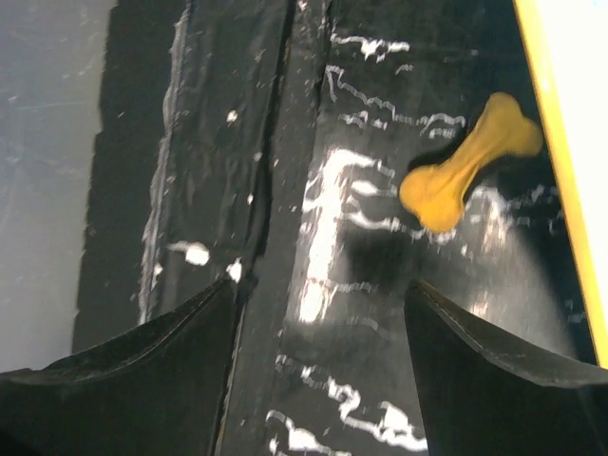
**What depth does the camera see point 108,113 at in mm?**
280

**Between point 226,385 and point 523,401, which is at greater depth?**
point 226,385

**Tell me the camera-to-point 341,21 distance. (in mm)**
237

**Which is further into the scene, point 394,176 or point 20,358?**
point 20,358

